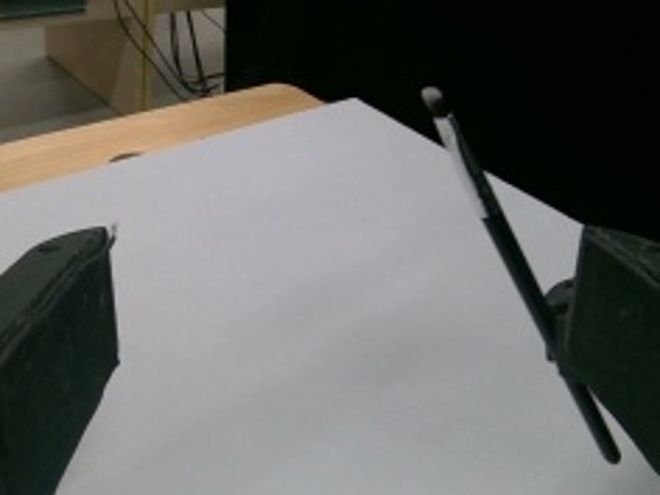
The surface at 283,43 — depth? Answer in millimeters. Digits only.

1504

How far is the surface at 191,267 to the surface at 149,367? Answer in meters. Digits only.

0.085

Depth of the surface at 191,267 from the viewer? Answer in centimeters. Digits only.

37.9

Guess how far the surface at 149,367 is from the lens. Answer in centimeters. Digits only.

31.0

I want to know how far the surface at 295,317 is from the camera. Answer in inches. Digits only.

14.2

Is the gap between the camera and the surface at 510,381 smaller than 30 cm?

No

